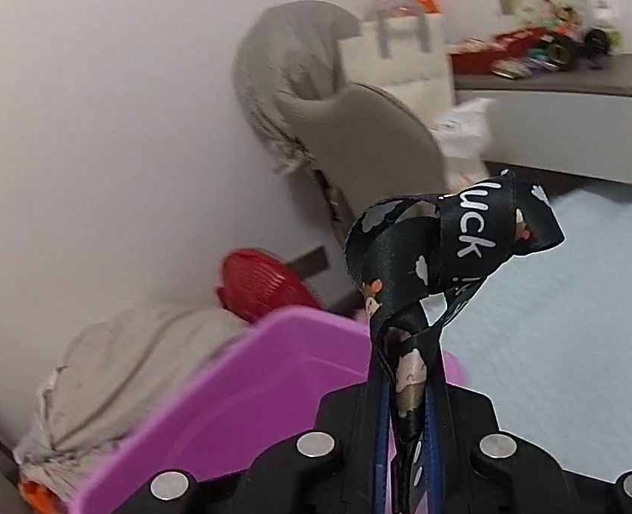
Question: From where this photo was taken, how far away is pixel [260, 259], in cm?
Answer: About 119.4 cm.

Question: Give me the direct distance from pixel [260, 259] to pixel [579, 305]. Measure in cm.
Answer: It comes to 79.2 cm.

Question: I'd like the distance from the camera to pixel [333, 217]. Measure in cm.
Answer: Approximately 135.6 cm.

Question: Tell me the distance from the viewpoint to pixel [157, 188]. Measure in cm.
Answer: The camera is 126.8 cm from pixel [157, 188].

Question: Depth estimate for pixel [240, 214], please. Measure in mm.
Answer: Around 1420 mm.

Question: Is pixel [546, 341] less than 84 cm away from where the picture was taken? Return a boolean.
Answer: true

